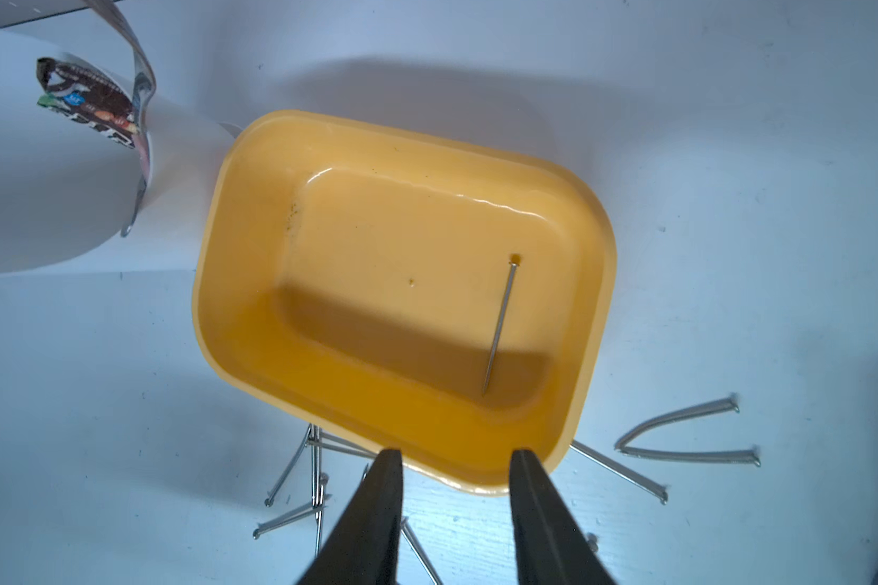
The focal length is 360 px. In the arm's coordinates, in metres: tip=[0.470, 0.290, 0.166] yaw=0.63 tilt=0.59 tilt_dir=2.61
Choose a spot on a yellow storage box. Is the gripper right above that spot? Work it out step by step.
Yellow storage box: at (207, 279)
Where the gripper would land: (512, 361)
Gap right in the picture ≈ -0.182 m
Gap up in the picture ≈ 0.050 m
Picture right, in the arm's axes = (cos(yaw), sin(yaw)) = (cos(0.63), sin(0.63)) = (0.808, 0.589)
Picture up, in the arm's axes = (-sin(yaw), cos(yaw)) = (-0.589, 0.808)
Move = gap right × picture right + gap up × picture up = -0.182 × (0.808, 0.589) + 0.050 × (-0.589, 0.808) = (-0.177, -0.067) m
Target = tip + move = (0.470, 0.290) + (-0.177, -0.067) = (0.293, 0.223) m
Distance to move = √((-0.177)² + (-0.067)²) = 0.189 m
Lined up (within 0.02 m)? 0.189 ≥ 0.02, so no
